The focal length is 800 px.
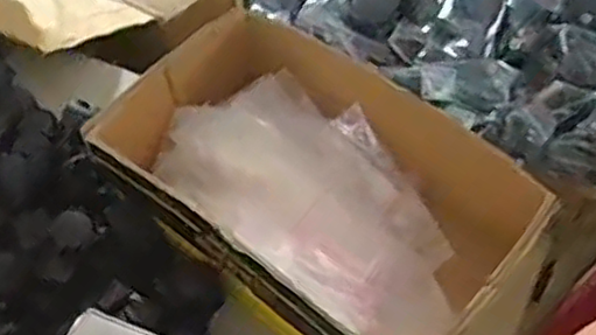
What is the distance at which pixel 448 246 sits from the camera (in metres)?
0.717

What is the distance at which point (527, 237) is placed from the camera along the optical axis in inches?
25.58

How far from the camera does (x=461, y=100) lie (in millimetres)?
738

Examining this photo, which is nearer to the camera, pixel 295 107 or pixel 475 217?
pixel 475 217

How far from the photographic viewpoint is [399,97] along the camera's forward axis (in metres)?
0.732

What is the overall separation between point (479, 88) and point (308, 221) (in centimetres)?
19.7

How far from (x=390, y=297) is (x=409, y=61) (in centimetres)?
22.9

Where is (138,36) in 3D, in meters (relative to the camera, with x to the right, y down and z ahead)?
(-0.185, -0.151, 0.914)

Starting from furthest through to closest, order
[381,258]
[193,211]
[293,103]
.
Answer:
[293,103]
[381,258]
[193,211]

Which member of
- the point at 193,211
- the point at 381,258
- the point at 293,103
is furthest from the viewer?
the point at 293,103

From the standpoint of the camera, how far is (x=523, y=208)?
677 mm

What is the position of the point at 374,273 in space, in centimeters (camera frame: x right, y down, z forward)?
(6.9, 9.5, 72.0)

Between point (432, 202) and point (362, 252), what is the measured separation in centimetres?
7.7

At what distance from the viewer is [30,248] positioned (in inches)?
27.00

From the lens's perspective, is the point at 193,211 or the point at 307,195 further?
the point at 307,195

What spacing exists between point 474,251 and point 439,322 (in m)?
0.068

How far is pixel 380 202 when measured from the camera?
74.3 cm

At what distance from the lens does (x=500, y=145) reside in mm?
731

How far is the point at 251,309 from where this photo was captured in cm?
69.8

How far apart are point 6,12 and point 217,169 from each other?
0.353m

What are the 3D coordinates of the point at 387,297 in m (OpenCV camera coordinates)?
(0.079, 0.114, 0.709)

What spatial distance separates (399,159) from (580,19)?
0.755 feet
